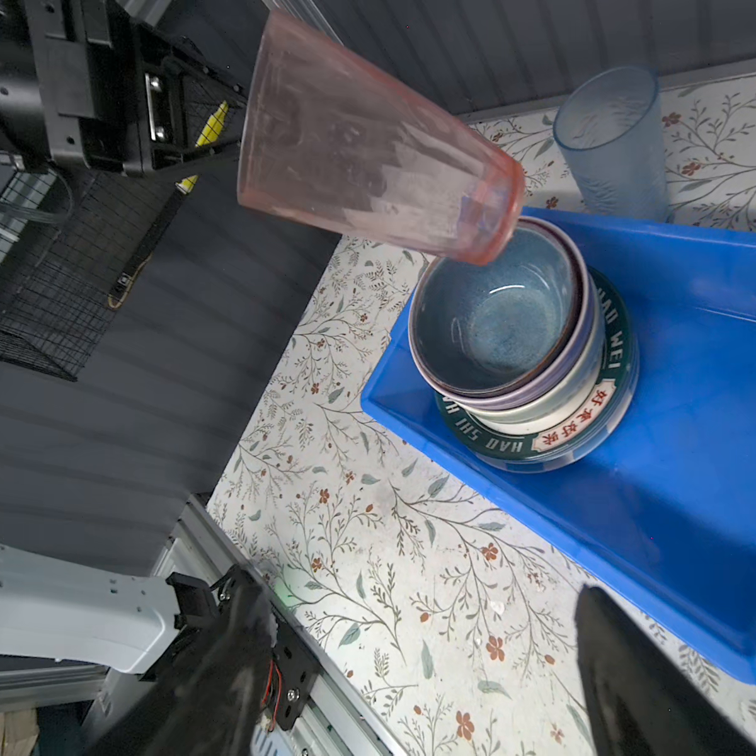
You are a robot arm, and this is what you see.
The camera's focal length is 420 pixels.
To widen the gap from the pink tumbler, which vertical direction should the gripper move in the picture?
Answer: down
Which way along the image's horizontal axis does the pink tumbler need to go to meet the plastic bin at (x=734, y=484)? Reply with left or right.
Answer: right
Toward the plastic bin at (x=734, y=484): does the pink tumbler go closer to the camera or farther from the camera?
Answer: farther
quick one: in the image, would the plastic bin at (x=734, y=484) go down or up to get to the pink tumbler?
Answer: up
